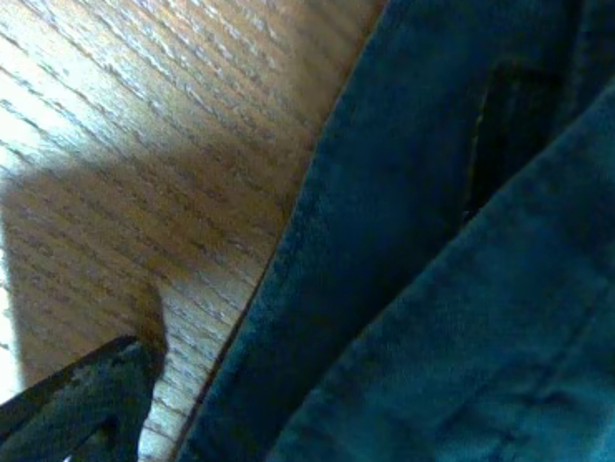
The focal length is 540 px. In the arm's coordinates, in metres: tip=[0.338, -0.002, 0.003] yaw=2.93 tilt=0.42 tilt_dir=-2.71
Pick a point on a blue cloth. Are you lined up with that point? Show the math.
Blue cloth: at (565, 193)
Spot straight below the gripper: (365, 337)
Gap right in the picture ≈ 0.039 m
Gap up in the picture ≈ 0.026 m
Picture right, in the arm's axes = (cos(yaw), sin(yaw)) = (cos(2.93), sin(2.93)) = (-0.978, 0.210)
Picture up, in the arm's axes = (-sin(yaw), cos(yaw)) = (-0.210, -0.978)
Move = gap right · picture right + gap up · picture up = 0.039 · (-0.978, 0.210) + 0.026 · (-0.210, -0.978) = (-0.044, -0.017) m
Goal = tip + move = (0.338, -0.002) + (-0.044, -0.017) = (0.294, -0.019) m
Distance to move = √((-0.044)² + (-0.017)²) = 0.047 m
Lined up (within 0.02 m)? 0.047 ≥ 0.02, so no
